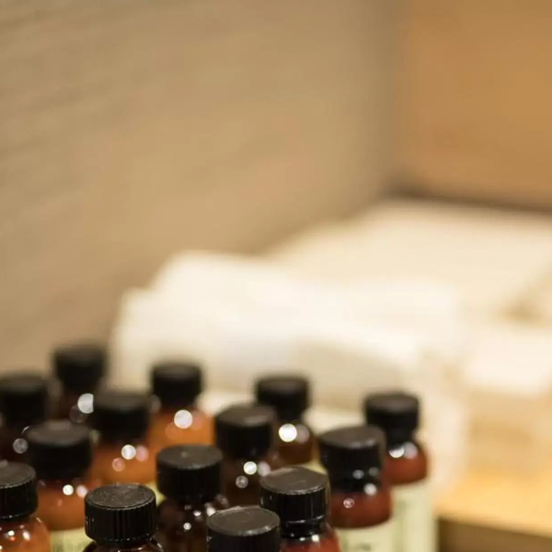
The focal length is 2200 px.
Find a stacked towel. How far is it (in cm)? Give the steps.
Pixel: (303, 340)
Edge pixels: (124, 302), (460, 370)
Span in pixels = √((460 - 124)² + (370 - 302)²) = 343 px
Real span ≈ 14.6 cm
Distance = focal length × real span / span in pixels = 2200 × 14.6 / 343 = 93.6 cm
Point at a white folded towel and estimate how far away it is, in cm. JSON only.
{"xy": [443, 249], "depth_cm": 114.1}
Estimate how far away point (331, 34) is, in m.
1.174
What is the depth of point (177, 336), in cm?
94.0
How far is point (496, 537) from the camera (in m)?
0.906
